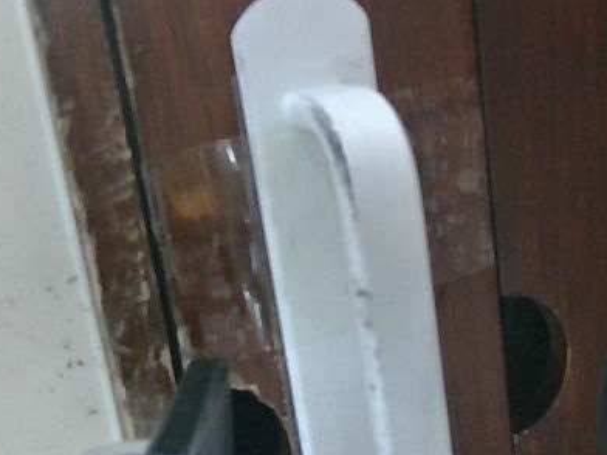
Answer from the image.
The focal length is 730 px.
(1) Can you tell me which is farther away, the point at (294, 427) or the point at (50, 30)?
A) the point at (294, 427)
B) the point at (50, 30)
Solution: A) the point at (294, 427)
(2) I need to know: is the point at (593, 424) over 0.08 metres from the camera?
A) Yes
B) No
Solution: A) Yes
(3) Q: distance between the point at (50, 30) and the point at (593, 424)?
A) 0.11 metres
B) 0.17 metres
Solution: B) 0.17 metres
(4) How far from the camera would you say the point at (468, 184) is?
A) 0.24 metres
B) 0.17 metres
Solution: B) 0.17 metres
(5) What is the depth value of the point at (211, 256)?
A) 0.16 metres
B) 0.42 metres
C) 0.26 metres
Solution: A) 0.16 metres
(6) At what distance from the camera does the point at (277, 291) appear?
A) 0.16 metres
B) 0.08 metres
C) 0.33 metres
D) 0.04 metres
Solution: A) 0.16 metres
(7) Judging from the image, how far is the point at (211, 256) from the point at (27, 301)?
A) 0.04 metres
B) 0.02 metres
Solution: A) 0.04 metres
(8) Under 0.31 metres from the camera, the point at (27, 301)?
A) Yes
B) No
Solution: A) Yes
